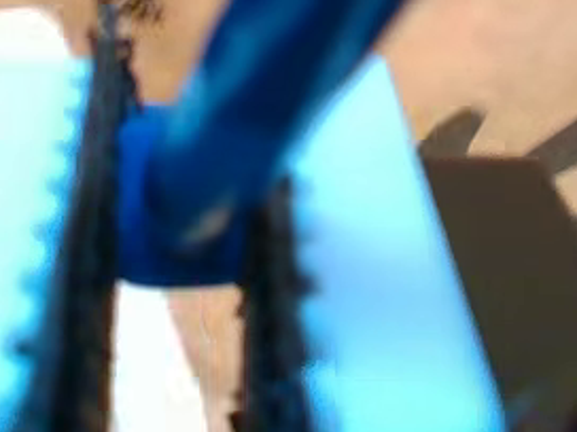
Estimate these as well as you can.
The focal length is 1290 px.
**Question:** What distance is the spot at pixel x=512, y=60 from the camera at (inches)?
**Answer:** Roughly 11.6 inches from the viewpoint.

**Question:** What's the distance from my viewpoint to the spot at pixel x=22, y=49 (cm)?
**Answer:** Maybe 31.1 centimeters.

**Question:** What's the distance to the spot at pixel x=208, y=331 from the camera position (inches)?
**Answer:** Close to 14.6 inches.

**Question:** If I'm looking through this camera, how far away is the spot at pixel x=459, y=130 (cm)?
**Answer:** Somewhere near 30.9 centimeters.

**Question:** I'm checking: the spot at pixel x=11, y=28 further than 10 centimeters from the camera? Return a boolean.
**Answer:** True

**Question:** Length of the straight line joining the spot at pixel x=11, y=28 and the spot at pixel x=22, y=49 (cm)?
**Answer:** My estimate is 0.6 centimeters.

